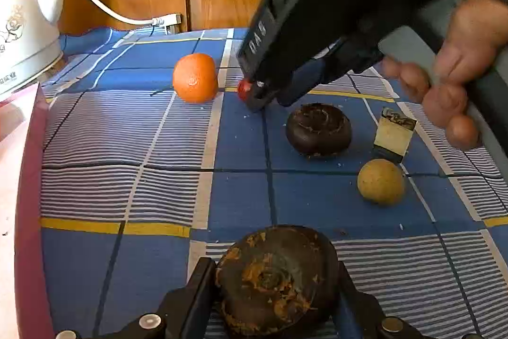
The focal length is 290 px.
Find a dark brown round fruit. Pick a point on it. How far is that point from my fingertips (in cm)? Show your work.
Where the fingertips would meet: at (269, 266), depth: about 13.1 cm
Dark brown round fruit: at (277, 297), depth: about 9.3 cm
Ahead = object depth - fingertip depth = 9.3 - 13.1 = -3.8 cm
Right of the fingertips: about 0.3 cm
Down from the fingertips: about 0.1 cm
Distance = sqrt(ahead^2 + right^2 + down^2) = sqrt((-3.8)^2 + 0.3^2 + 0.1^2) = 3.8 cm
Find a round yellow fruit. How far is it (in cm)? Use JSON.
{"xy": [381, 181], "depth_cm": 14.9}
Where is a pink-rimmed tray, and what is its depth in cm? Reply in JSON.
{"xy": [29, 192], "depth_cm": 11.8}
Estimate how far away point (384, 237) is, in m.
0.14
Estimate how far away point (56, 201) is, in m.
0.14
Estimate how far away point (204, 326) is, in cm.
9.0
